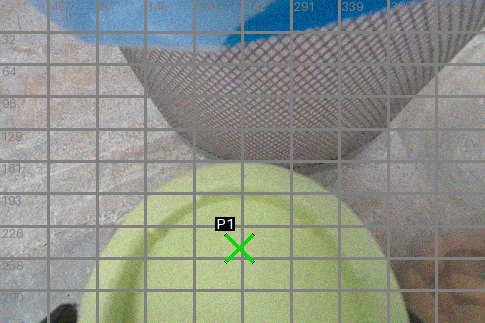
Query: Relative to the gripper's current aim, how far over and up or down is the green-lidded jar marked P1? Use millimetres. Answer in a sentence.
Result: Shift 0 millimeters to the right and 27 millimeters up.
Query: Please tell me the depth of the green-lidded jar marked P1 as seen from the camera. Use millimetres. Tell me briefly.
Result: Approximately 83 millimeters.
